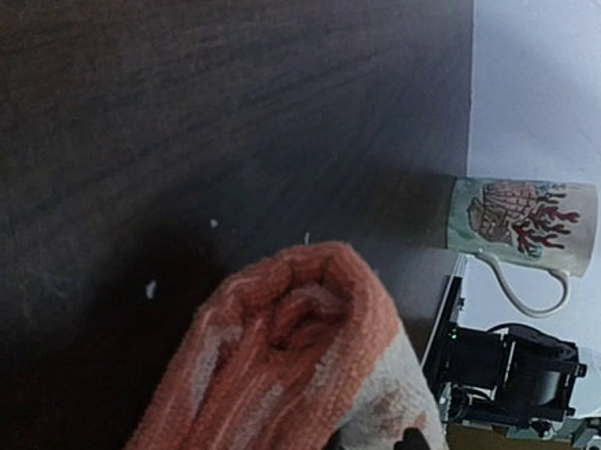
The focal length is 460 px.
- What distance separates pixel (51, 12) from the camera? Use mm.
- 53 mm
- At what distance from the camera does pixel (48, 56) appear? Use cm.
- 6 cm
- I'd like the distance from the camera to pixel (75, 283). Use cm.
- 7 cm
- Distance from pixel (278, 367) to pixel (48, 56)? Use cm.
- 7 cm
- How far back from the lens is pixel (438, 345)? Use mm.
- 437 mm
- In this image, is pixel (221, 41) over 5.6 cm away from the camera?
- yes
